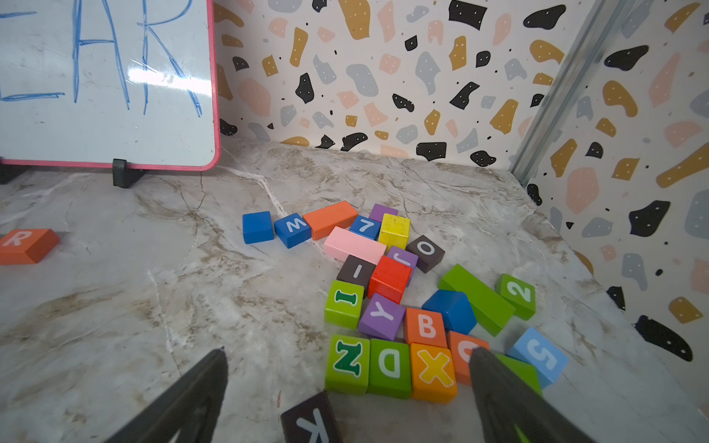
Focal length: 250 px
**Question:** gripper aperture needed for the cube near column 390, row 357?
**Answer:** 1.1 in

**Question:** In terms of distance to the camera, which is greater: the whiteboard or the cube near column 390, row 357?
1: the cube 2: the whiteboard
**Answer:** 2

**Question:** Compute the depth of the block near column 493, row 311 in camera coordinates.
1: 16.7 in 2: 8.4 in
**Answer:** 2

